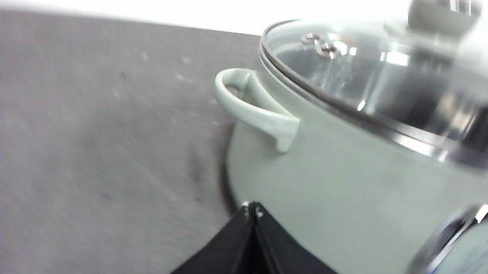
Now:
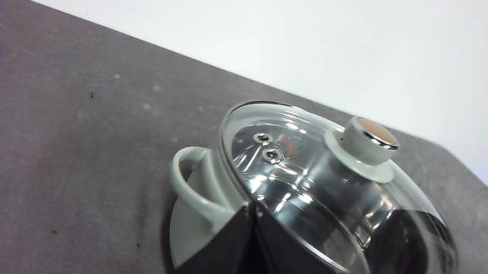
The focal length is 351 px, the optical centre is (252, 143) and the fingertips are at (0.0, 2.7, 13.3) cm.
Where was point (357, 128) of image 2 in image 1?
out of view
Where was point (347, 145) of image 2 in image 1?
[416, 23]
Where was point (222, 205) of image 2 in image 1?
[284, 114]
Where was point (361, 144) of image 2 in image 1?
[435, 15]
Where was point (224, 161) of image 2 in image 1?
[273, 70]
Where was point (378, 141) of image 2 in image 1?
[457, 5]
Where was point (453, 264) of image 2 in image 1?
out of view
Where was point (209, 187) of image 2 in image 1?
[263, 102]
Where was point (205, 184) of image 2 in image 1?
[258, 100]
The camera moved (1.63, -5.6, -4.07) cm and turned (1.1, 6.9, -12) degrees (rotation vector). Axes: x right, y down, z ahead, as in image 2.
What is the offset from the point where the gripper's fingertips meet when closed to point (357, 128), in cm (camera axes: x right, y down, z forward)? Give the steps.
In image 1: out of view, so can't triangulate
Depth by eye ≈ 29.4 cm
Right of the camera = (x - centre x) * depth / focal length = (357 - 252) * 29.4 / 351 = 8.8 cm
Down from the camera = (y - centre y) * depth / focal length = (128 - 143) * 29.4 / 351 = -1.3 cm
From the fingertips = (right, down, depth) - fingertips = (8.8, -1.3, 29.4) - (0.0, 2.7, 13.3) = (8.8, -4.0, 16.1) cm
Would closing now pinch that exact spot? no
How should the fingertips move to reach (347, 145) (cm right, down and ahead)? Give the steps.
In image 1: (416, 23)
Lens distortion: small
Corrected for the turn = (416, 23) rotated by (-1.1, -6.9, 12) degrees = (386, 67)
Parallax in y = 67 - 145 = -78 px
Pixels from centre = 67 - 143 = -76 px
Depth = (focal length * move down - pixels from centre * move ahead) / parallax = (351 * (-5.6) - (-76) * (-4.07)) / (-78) = (-1965.6 - 309.32) / (-78) = -2274.92 / (-78) = 29.2 cm
Right of the camera = (x - centre x) * depth / focal length = (347 - 252) * 29.2 / 351 = 7.9 cm
Down from the camera = (y - centre y) * depth / focal length = (145 - 143) * 29.2 / 351 = 0.2 cm
From the fingertips = (right, down, depth) - fingertips = (7.9, 0.2, 29.2) - (0.0, 2.7, 13.3) = (7.9, -2.5, 15.9) cm
Would closing now pinch that exact spot? no
